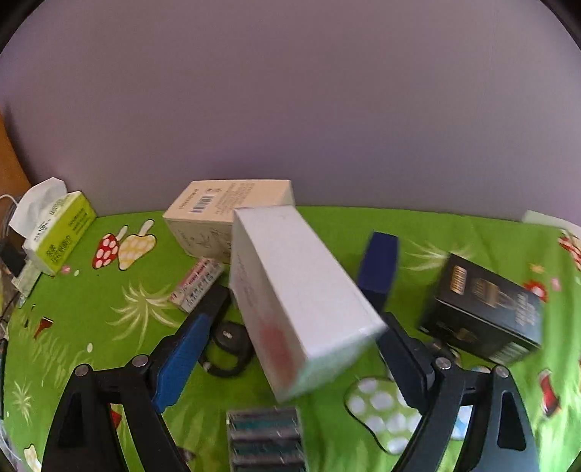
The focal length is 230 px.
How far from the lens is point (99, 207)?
0.935ft

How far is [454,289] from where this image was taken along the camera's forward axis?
0.339 feet

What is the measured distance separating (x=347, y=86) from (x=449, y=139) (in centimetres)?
9.4

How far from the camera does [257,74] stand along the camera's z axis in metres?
0.147

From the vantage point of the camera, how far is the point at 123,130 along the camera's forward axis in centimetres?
19.1

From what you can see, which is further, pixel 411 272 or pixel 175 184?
pixel 175 184

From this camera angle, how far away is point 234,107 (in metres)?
0.169

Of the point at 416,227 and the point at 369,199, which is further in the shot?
the point at 369,199

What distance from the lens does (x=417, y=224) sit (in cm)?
19.0

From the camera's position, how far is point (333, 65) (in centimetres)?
13.4

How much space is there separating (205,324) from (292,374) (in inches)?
1.83

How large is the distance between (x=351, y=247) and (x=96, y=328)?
250 mm

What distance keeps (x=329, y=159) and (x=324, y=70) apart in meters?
0.076

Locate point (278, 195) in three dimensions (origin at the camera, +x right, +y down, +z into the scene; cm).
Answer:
(-0.9, -2.9, 16.3)

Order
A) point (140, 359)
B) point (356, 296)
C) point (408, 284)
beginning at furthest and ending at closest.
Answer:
1. point (408, 284)
2. point (356, 296)
3. point (140, 359)

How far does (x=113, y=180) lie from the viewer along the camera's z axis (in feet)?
0.803

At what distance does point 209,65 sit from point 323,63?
89 mm

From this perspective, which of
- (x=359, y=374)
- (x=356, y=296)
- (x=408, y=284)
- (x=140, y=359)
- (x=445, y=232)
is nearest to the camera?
(x=140, y=359)

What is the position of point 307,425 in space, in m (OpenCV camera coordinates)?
(0.009, 0.103, 0.097)

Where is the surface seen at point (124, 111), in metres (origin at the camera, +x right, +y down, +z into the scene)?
(-0.174, -0.133, 0.175)

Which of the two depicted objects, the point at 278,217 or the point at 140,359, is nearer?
the point at 140,359

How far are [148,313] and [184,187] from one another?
5.48 inches

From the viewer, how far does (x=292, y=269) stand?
0.312 feet
